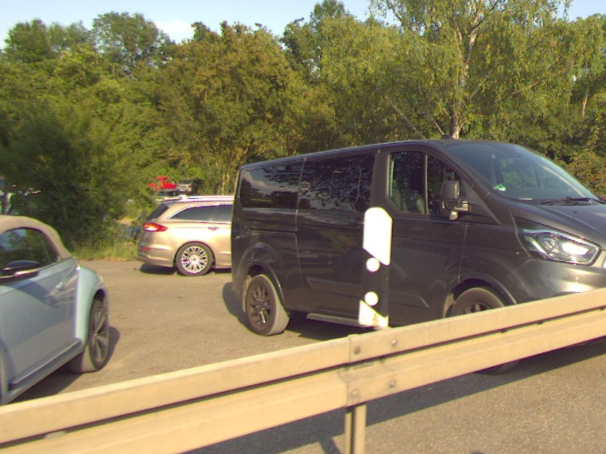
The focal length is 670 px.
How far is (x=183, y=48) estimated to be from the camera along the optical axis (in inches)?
1105

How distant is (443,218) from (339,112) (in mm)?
24524

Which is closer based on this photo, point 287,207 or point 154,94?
point 287,207

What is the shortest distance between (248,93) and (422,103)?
895 cm

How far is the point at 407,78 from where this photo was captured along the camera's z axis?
71.6ft

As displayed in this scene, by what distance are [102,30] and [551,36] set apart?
6494 centimetres

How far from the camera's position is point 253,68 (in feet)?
89.9

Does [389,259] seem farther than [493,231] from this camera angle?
Yes

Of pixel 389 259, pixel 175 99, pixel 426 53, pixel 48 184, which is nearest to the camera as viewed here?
pixel 389 259

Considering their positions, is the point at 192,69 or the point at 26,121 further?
the point at 192,69

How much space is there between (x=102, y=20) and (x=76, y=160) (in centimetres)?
6113

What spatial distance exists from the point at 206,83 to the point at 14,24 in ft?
164

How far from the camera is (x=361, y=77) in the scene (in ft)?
76.8

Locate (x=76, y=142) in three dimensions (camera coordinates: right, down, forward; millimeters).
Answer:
(-5390, -2010, 17134)

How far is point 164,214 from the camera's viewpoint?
44.0 ft

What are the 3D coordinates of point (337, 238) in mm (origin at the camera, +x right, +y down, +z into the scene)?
(365, 110, 6845)

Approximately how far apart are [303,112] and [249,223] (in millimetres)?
20273

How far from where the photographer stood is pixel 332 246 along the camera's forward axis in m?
6.94

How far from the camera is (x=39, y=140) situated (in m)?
17.3

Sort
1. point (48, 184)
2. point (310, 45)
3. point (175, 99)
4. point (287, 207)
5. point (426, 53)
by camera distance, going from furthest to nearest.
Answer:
point (310, 45) → point (175, 99) → point (426, 53) → point (48, 184) → point (287, 207)

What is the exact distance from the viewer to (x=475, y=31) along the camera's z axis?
72.5 ft

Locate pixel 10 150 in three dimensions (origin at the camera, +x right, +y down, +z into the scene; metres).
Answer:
(-7.04, -1.84, 17.59)

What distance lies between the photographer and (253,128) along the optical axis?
28018mm
